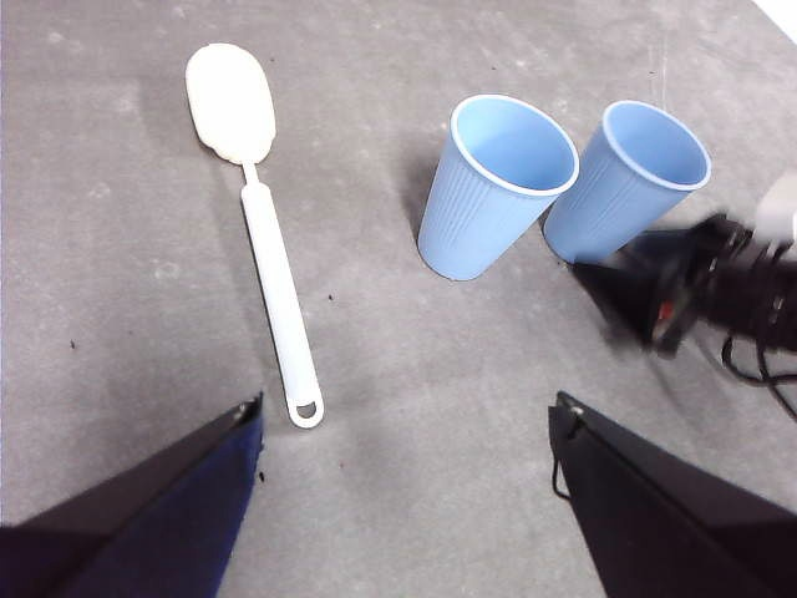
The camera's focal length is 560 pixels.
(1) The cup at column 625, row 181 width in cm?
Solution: 7.1
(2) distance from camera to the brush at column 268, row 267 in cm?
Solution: 34.6
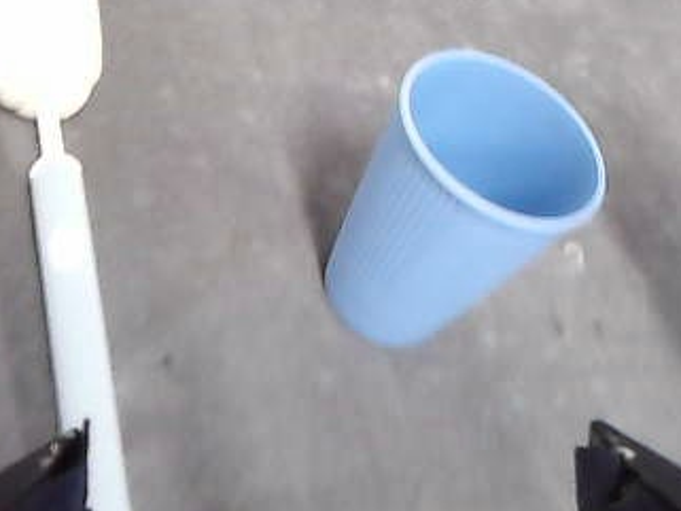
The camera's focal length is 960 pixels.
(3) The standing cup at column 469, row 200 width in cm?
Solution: 7.3
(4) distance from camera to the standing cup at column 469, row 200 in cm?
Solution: 31.6
